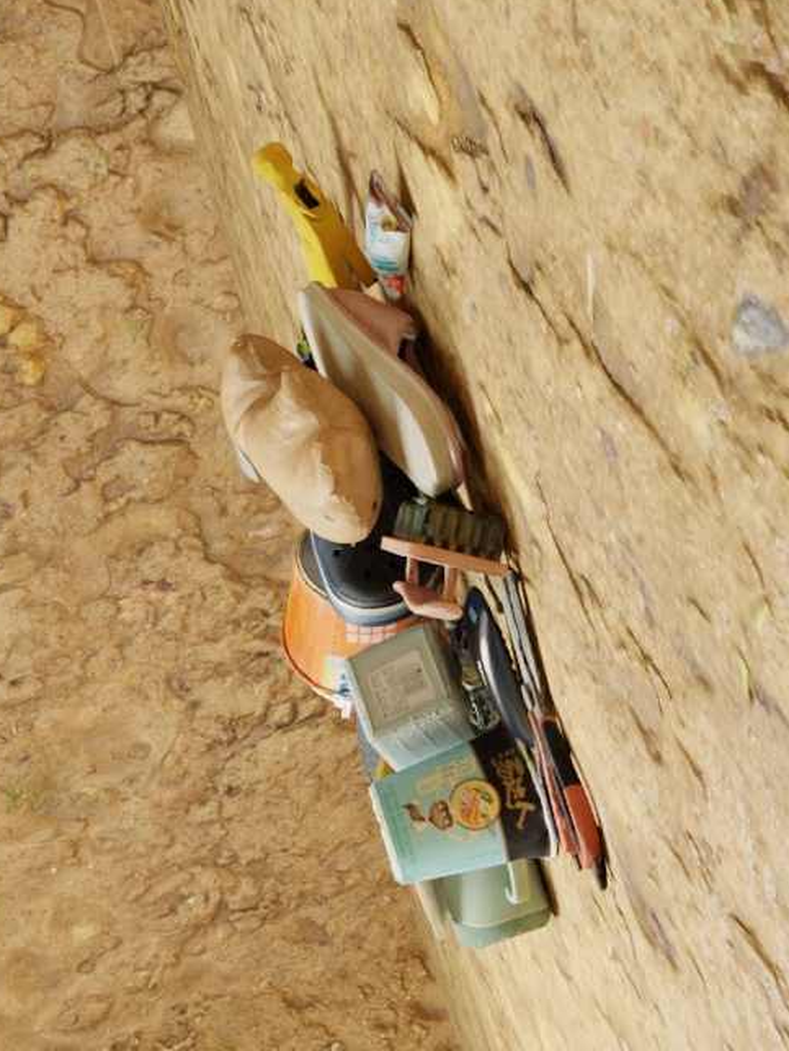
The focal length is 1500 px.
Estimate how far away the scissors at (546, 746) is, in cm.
95.2
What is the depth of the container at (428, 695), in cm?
118.4
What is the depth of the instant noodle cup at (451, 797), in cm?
113.0
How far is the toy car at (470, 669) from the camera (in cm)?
111.8
